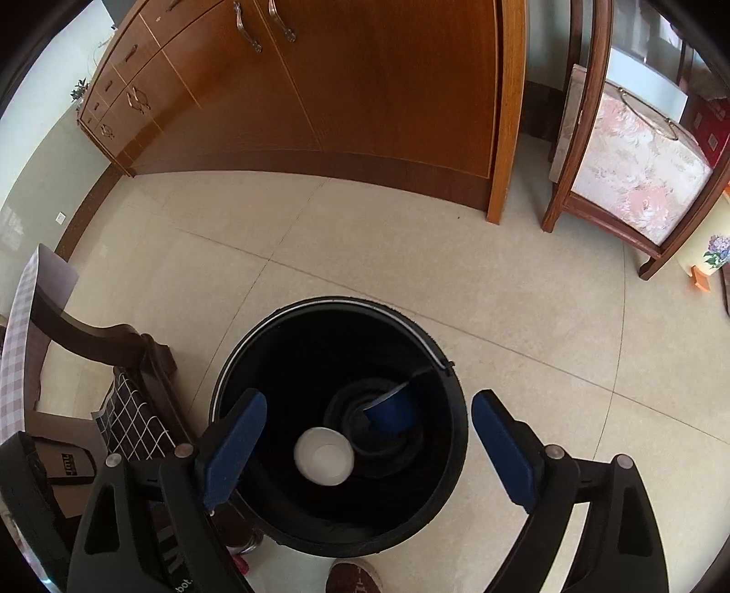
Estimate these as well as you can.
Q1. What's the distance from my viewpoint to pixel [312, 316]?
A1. About 0.271 m

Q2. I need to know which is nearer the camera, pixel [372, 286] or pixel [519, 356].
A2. Pixel [519, 356]

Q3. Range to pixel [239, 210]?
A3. About 0.725 m

